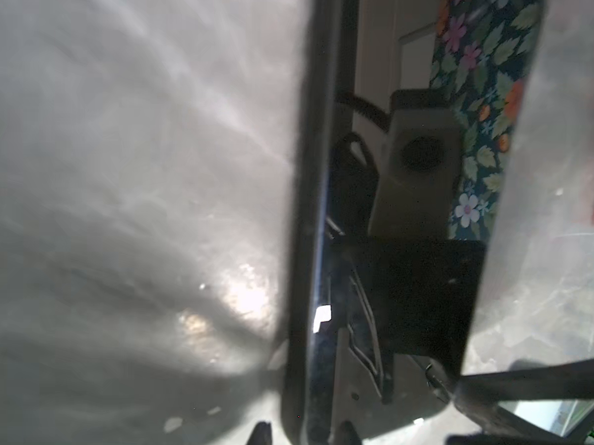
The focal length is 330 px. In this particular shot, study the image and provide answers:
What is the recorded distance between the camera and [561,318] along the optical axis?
0.768 ft

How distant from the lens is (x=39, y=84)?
0.06 metres

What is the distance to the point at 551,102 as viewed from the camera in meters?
0.16

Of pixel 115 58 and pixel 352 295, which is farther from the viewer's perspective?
pixel 352 295

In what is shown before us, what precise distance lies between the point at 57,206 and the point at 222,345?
0.162 ft

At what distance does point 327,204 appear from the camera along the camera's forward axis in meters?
0.09

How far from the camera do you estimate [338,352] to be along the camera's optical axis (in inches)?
4.13

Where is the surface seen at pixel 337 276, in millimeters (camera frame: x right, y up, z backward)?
(12, -16, -99)

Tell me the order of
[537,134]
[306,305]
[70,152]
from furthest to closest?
[537,134], [306,305], [70,152]

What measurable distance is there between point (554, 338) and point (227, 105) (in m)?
0.28

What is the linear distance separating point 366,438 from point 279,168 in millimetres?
101

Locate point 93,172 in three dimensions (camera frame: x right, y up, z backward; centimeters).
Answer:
(-4.0, 0.9, -6.7)

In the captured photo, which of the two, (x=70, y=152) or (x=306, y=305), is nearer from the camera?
(x=70, y=152)

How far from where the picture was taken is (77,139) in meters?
0.07

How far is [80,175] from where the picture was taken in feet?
0.22

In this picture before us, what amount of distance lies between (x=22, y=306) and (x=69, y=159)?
2.9 cm

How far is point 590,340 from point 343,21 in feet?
1.18

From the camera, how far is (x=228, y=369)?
93 mm

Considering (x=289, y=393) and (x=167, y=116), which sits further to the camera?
(x=289, y=393)

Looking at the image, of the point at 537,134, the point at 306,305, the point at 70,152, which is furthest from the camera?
the point at 537,134

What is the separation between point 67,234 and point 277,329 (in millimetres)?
58

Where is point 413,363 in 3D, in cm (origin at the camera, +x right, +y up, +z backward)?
(4.3, -4.9, -11.8)

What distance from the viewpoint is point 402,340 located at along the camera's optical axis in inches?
4.43
